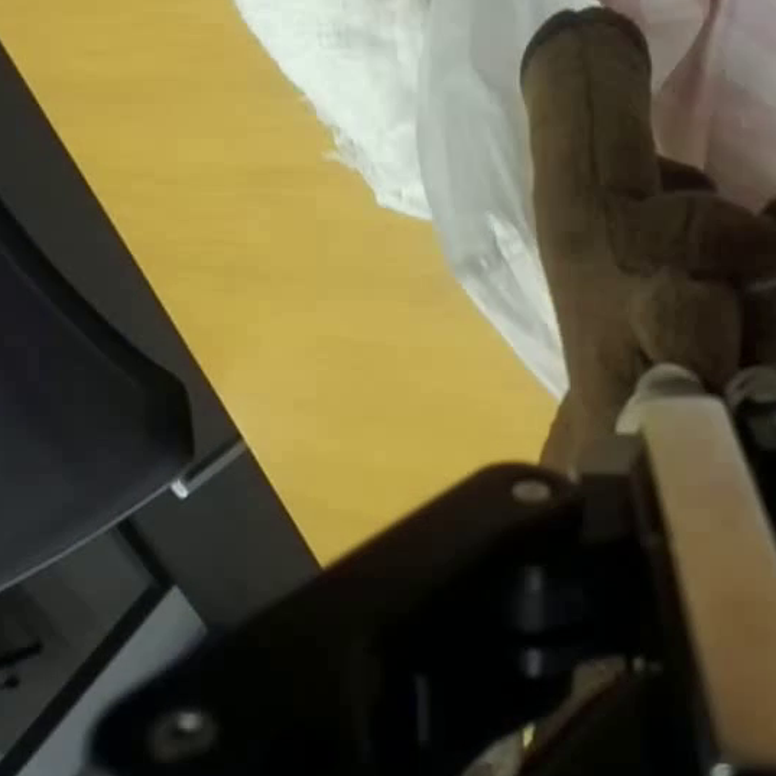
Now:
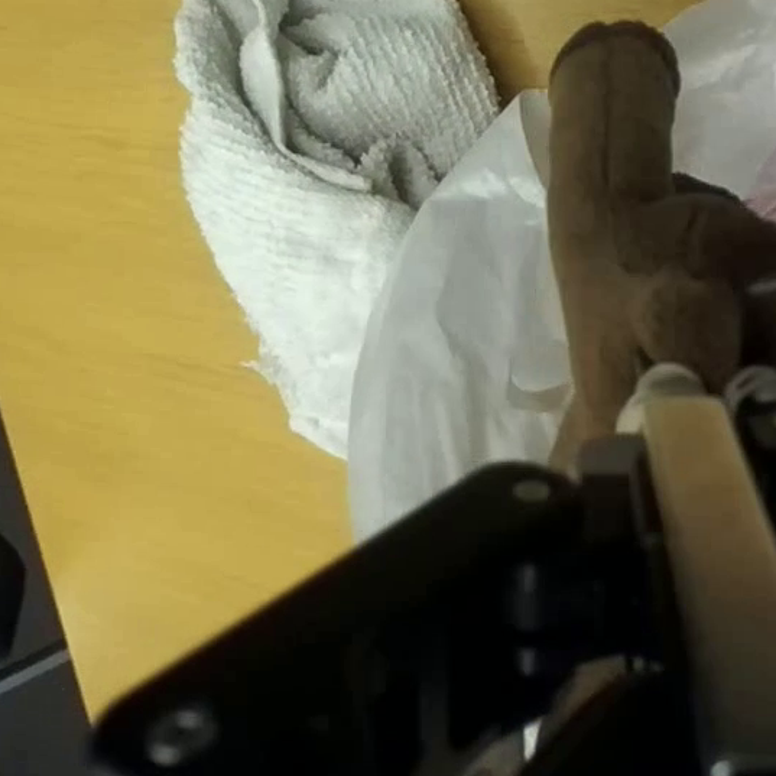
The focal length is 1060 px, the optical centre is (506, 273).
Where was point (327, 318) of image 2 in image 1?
[385, 95]
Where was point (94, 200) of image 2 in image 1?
[158, 42]
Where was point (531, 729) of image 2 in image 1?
moved
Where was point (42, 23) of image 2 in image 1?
out of view
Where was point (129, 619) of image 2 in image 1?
[286, 399]
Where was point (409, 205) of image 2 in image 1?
out of view
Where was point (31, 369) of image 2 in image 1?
[145, 207]
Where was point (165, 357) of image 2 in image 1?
[257, 168]
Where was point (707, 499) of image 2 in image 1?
on the gripper
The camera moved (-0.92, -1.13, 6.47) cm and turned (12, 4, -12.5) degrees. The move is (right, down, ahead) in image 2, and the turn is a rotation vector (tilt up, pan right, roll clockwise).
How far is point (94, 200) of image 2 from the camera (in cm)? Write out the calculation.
Match in image 1: (158, 42)
Lens distortion: small
Corrected for the turn = (158, 42) rotated by (-12, -4, 12.5) degrees = (121, 186)
Parallax in x = 121 - 94 = 27 px
Pixels from centre = 121 - 506 = -385 px
Depth = (focal length * move right - pixels from centre * move ahead) / parallax = (1060 * (-0.92) - (-385) * 6.47) / 27 = (-975.2 - (-2490.95)) / 27 = 1515.75 / 27 = 56.1 cm
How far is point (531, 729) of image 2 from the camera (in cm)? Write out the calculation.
Match in image 1: it moved, so can't triangulate
Depth by eye: about 12.2 cm
